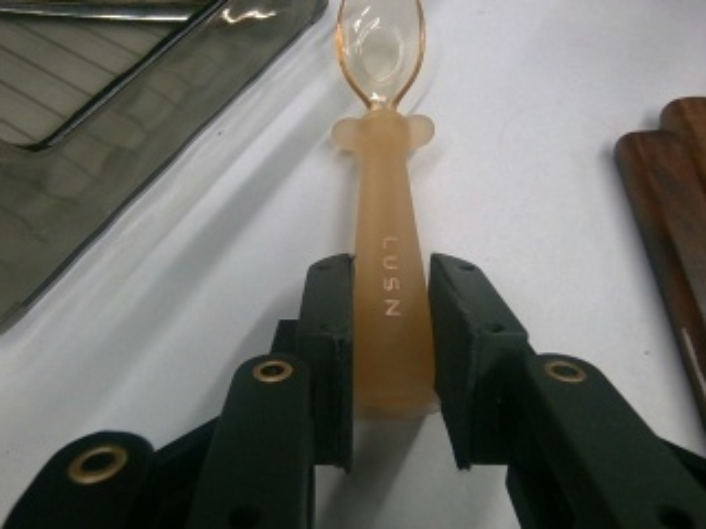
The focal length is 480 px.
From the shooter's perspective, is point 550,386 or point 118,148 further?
point 118,148

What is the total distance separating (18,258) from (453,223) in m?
0.103

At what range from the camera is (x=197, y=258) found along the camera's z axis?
12.1cm

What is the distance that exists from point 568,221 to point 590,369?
2.90 inches

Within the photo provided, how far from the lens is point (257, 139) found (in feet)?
0.455

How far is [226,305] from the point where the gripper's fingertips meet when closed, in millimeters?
39

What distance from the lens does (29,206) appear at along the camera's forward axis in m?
0.097

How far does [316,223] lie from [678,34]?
15.0 cm

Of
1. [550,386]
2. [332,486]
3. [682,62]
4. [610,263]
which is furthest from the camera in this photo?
[682,62]

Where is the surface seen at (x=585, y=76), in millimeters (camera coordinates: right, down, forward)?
(77, -62, 158)

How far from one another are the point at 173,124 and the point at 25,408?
76 millimetres

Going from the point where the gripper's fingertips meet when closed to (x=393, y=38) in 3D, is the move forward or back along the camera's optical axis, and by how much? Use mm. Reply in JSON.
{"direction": "forward", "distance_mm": 18}

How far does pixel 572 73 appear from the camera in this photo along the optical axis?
15.8 cm

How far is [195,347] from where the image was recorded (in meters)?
0.111

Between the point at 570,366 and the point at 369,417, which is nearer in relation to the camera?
the point at 570,366

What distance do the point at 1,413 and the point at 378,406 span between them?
84mm

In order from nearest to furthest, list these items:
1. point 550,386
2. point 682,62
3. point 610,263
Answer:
point 550,386 < point 610,263 < point 682,62

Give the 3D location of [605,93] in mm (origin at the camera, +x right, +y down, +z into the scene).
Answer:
(81, -55, 155)

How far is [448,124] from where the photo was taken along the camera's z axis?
145 millimetres

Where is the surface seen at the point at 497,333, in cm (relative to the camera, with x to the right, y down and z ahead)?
(2.0, 1.0, 6.8)

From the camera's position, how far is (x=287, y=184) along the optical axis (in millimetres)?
132

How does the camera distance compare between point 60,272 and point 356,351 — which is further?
point 60,272

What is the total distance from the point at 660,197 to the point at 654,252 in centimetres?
1.4

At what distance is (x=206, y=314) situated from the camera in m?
0.114

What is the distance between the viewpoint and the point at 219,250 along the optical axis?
0.400 feet

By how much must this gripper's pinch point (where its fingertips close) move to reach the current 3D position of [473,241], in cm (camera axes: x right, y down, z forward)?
(2.4, -1.4, 1.3)

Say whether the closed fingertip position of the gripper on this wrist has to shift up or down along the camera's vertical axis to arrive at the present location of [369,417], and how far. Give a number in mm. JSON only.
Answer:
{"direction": "down", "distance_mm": 26}
